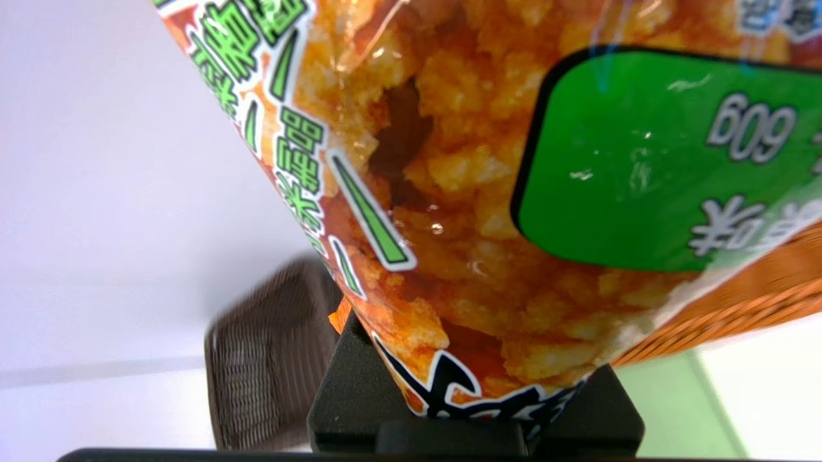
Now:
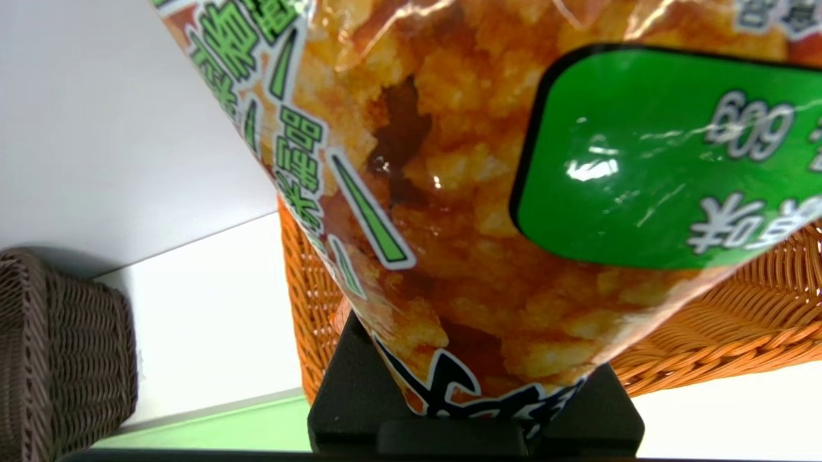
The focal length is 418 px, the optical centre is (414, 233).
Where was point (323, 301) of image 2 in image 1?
hidden
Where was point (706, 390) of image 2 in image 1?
out of view
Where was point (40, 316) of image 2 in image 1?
[325, 298]
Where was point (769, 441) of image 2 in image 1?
out of view
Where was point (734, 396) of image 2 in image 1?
out of view
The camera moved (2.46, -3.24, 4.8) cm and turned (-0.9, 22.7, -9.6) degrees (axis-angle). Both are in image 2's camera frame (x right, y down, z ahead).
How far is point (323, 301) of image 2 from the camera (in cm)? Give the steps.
In image 1: hidden, so can't triangulate
Depth by eye ≈ 27.7 cm
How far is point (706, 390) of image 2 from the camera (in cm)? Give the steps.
In image 1: out of view, so can't triangulate
Depth by eye ≈ 26.3 cm
